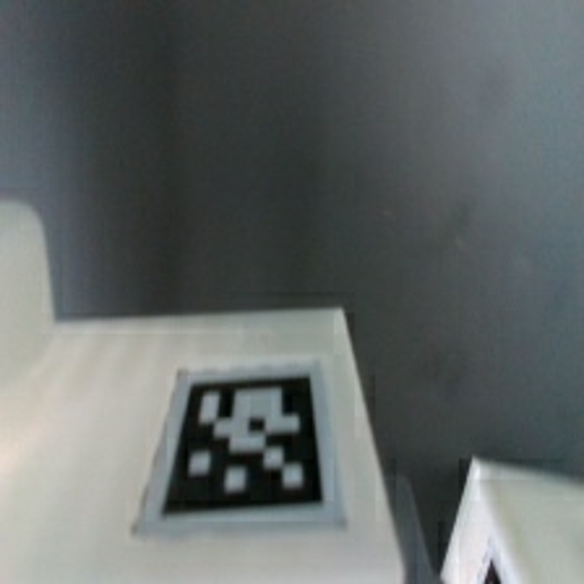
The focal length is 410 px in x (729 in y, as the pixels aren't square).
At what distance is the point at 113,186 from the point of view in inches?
5.14

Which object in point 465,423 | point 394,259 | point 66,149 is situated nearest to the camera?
point 66,149

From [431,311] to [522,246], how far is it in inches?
1.40

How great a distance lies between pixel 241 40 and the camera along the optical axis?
4.92 inches

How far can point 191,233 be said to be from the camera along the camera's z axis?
0.137 meters

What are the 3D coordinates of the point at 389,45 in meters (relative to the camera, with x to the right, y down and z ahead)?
(0.030, -0.043, 0.130)

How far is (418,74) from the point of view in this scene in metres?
0.133

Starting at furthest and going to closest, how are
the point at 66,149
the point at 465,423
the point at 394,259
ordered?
the point at 465,423 → the point at 394,259 → the point at 66,149

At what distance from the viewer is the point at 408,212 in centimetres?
14.4

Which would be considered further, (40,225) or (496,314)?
(496,314)

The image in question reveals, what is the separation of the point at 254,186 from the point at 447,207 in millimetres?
68

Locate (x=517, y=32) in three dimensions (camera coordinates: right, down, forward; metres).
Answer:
(0.072, -0.047, 0.134)

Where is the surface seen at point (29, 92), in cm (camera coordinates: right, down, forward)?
(-7.8, -3.2, 12.1)

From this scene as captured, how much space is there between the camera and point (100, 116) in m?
0.125

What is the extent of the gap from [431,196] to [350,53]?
0.041 meters

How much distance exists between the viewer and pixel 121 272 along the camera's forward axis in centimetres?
13.7

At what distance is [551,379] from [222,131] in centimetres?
14.1

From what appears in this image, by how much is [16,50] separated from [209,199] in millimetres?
59

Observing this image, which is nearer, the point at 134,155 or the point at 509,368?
the point at 134,155

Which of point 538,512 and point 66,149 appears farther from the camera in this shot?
point 538,512

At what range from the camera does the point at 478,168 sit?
14.3cm

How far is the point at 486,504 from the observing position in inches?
6.69
